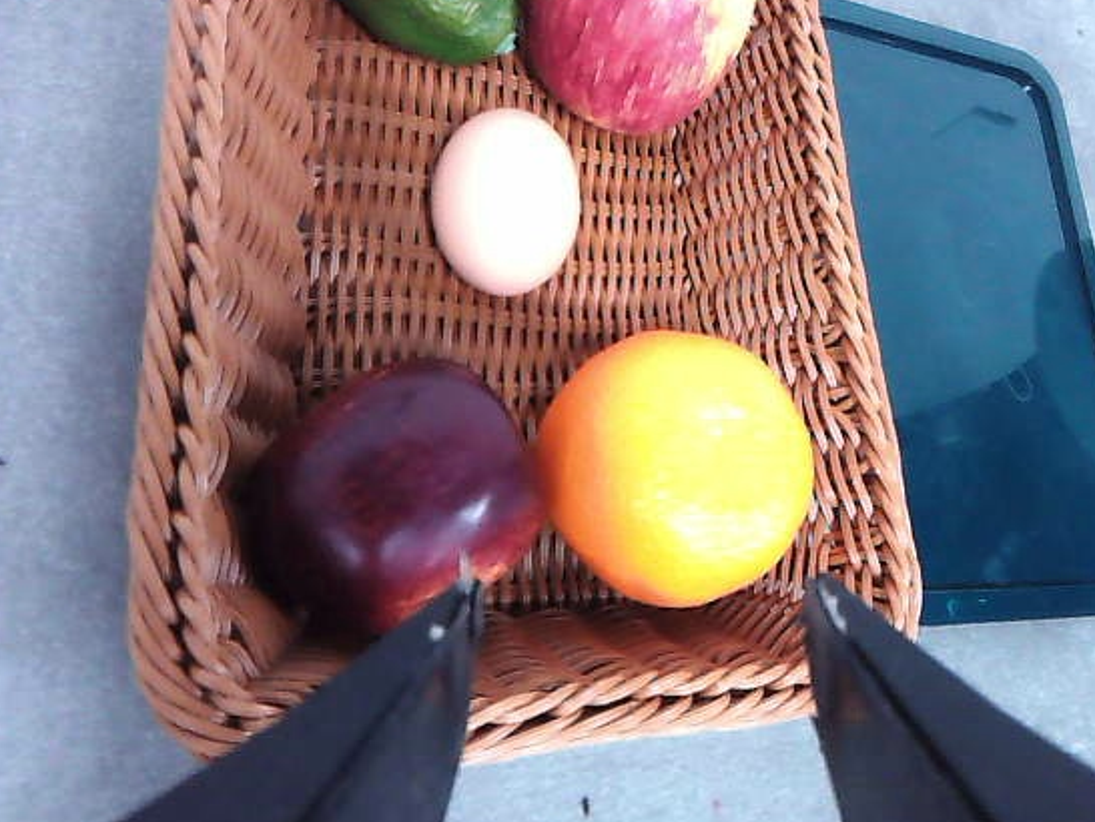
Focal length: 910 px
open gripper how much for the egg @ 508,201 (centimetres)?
4.4 centimetres
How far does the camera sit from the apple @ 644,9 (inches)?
10.7 inches
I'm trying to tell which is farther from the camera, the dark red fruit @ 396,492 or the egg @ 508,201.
the egg
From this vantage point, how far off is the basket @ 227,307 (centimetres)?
21.3 centimetres
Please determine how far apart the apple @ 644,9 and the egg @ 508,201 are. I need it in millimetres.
71 millimetres
